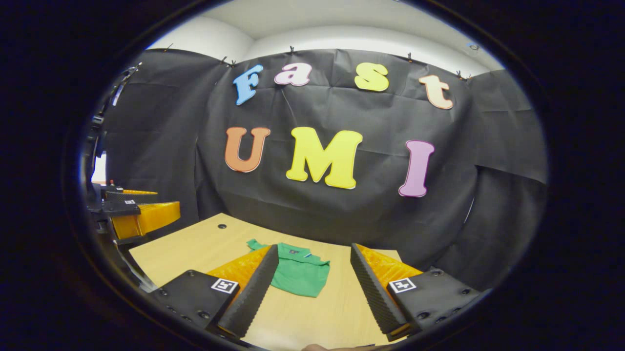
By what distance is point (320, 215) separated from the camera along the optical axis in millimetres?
770

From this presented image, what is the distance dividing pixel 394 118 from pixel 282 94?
2.135 ft

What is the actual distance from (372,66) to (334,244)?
123.0 centimetres

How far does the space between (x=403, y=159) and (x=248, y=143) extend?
2.747ft

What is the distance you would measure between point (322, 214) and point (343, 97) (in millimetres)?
714

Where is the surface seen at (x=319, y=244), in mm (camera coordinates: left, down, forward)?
(-30, 385, 757)

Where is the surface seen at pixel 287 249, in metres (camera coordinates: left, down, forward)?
(0.119, 0.374, 0.663)

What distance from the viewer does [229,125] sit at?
0.87 m

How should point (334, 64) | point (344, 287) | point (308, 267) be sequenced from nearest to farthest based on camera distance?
point (344, 287) < point (308, 267) < point (334, 64)

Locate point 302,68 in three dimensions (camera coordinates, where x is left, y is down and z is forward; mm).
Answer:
(71, -824, 779)

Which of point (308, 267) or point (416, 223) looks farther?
point (416, 223)

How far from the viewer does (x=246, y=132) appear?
841 millimetres

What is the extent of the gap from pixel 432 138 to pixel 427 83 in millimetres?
460

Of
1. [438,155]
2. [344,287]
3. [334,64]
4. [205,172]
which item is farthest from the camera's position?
[205,172]

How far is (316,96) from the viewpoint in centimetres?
76.4

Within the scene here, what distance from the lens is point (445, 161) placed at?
0.61 meters

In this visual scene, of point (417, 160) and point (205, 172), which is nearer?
point (417, 160)

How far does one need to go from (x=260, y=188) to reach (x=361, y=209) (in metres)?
0.54

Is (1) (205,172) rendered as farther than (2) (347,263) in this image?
Yes

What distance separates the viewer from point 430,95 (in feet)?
2.03

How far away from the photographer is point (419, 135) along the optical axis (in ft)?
2.14

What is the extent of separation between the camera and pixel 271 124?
2.677 feet

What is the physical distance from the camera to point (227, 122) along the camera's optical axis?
0.88 metres
